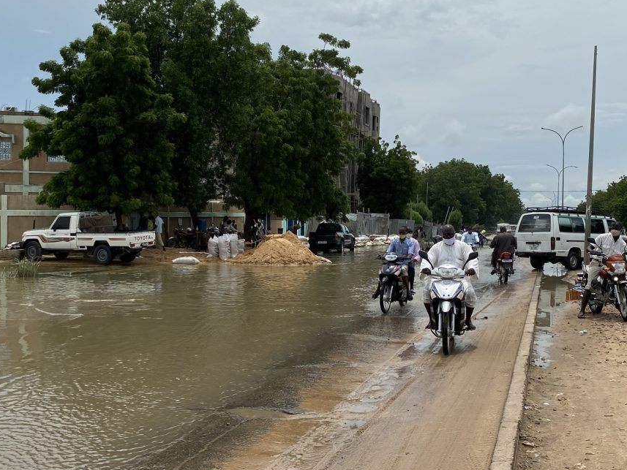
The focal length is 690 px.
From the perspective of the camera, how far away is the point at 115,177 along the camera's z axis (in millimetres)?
27807

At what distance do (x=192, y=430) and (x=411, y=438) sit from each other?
191cm

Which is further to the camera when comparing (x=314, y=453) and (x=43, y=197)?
(x=43, y=197)

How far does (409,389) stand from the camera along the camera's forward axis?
7401mm

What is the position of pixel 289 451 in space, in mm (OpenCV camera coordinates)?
(-191, 1723, 5507)

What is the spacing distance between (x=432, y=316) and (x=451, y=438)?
422 cm

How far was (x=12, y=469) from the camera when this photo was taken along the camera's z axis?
16.7ft

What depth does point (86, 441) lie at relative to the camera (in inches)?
225

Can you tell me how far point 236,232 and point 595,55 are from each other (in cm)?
1777

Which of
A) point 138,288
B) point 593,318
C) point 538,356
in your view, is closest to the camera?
point 538,356

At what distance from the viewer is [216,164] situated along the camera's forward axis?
37302mm

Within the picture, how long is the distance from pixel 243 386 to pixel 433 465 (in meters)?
3.22

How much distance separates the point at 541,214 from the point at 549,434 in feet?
71.1

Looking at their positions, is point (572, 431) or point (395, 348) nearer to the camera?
point (572, 431)

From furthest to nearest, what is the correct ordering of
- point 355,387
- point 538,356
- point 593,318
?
point 593,318 → point 538,356 → point 355,387

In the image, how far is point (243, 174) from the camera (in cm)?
3720

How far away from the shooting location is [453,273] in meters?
9.48

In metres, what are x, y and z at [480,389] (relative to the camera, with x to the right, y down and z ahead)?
(1.77, 1.63, 7.24)

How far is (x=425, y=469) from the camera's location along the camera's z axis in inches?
191

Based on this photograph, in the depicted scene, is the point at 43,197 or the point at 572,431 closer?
the point at 572,431

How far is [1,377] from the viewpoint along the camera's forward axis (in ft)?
26.2

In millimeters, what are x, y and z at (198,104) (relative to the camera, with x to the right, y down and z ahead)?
(-5480, -6220, 32781)

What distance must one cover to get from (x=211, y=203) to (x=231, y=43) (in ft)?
48.5
